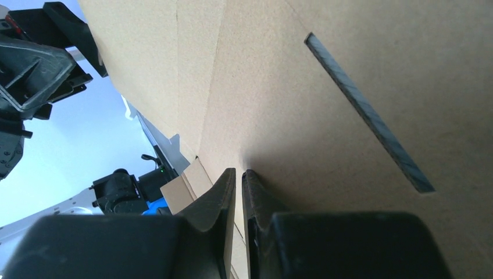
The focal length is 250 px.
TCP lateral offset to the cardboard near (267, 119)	Right by 13 mm.
